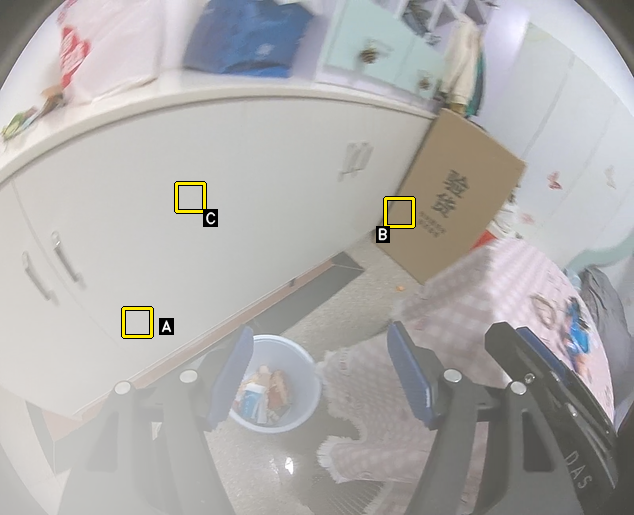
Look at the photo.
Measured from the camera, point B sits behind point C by 31.5 in.
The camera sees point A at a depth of 17.4 in.
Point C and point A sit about 13.0 in from each other.
